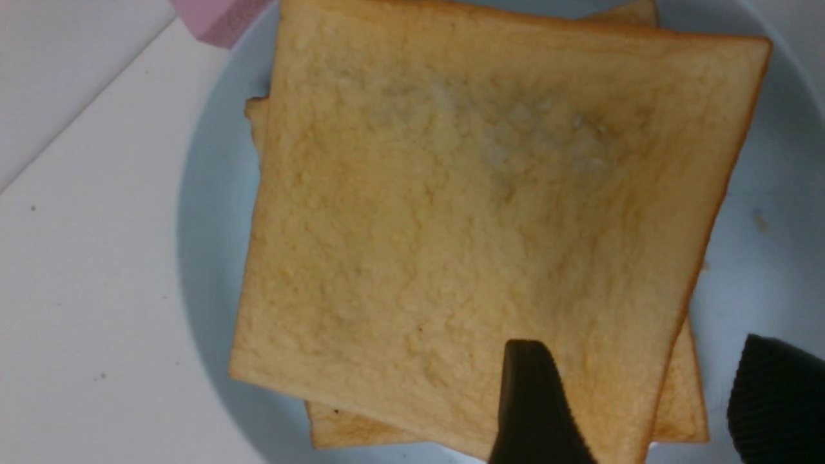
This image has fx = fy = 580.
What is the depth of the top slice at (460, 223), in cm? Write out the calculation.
Actual size ≈ 12.3 cm
Edges: (254, 209), (708, 240)
Size in the image = sqrt((708 - 254)^2 + (240 - 209)^2) = 455 px
Depth = focal length * actual size / size in the image = 580 * 12.3 / 455 = 15.7 cm
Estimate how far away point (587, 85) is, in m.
0.15
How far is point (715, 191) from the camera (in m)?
0.14
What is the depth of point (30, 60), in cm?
18.4
